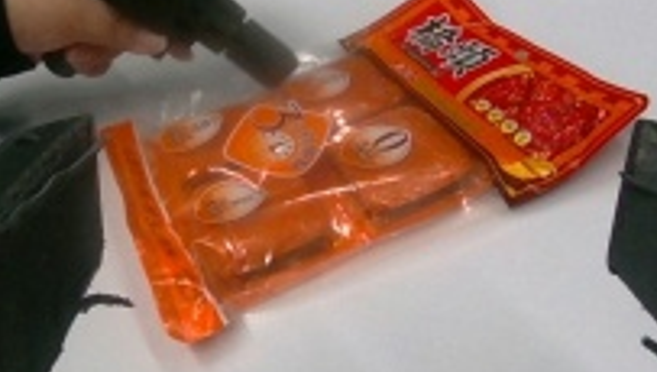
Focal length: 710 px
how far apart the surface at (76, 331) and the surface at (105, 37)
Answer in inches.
~6.4 inches
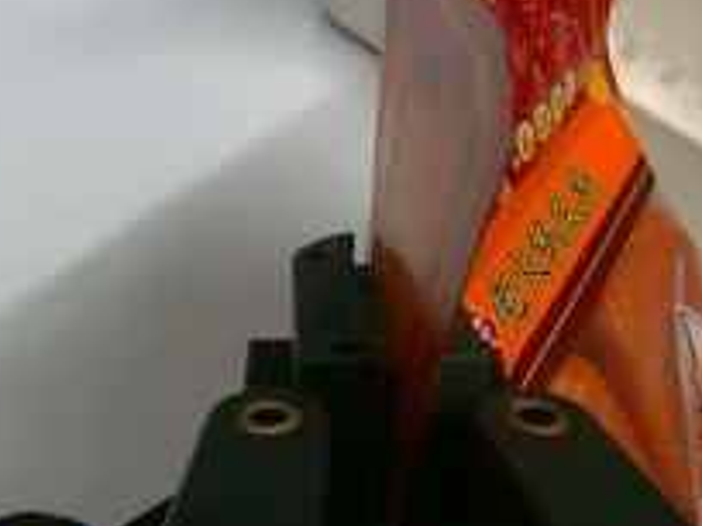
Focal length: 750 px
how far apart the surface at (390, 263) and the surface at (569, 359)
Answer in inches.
~3.2 inches
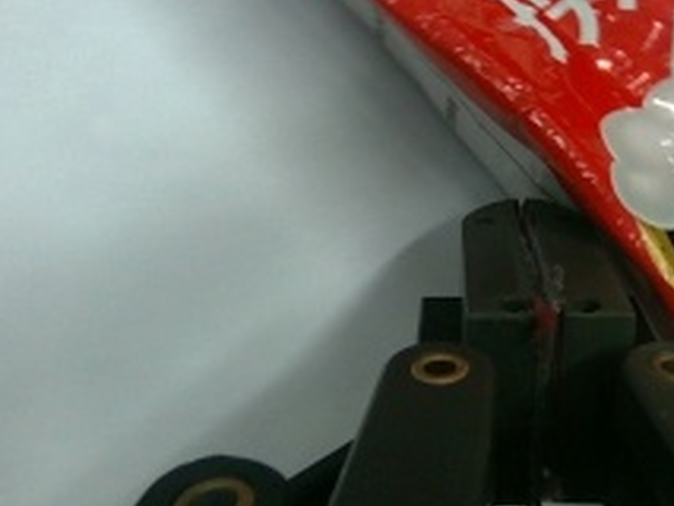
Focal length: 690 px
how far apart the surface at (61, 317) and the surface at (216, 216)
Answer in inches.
~1.1 inches
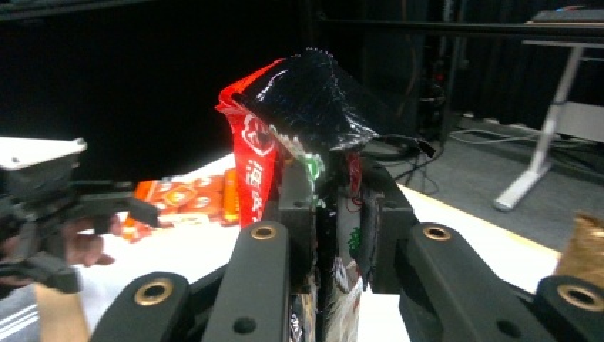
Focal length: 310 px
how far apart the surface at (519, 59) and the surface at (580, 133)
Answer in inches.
~25.6 inches
